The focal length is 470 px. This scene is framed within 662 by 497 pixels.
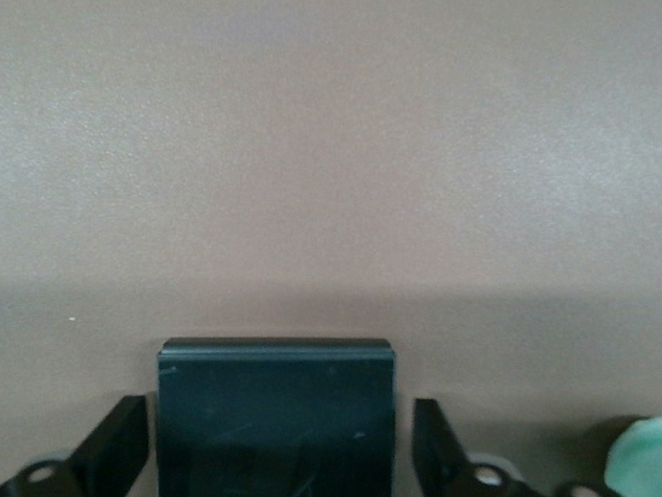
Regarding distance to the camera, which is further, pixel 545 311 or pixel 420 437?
pixel 545 311

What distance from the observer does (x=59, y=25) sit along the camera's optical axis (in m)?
0.146

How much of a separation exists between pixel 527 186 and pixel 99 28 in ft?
0.497

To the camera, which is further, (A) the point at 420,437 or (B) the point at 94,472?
(A) the point at 420,437

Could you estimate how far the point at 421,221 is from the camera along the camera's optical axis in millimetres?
158

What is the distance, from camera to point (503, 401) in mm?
162

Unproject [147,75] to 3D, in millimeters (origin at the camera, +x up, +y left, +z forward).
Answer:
(56, 60, 149)

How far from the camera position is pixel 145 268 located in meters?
0.150

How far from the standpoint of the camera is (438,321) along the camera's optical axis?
15.9 cm

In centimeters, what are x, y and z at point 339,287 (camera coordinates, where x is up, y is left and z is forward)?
(-1.3, -0.3, 15.6)

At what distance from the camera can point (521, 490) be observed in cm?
10.6

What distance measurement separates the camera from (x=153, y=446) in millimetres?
152

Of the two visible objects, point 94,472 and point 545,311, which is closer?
point 94,472

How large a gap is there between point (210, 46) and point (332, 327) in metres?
0.101

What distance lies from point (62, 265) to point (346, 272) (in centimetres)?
9.3

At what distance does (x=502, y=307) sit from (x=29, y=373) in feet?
0.519

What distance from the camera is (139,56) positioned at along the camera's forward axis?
0.148m
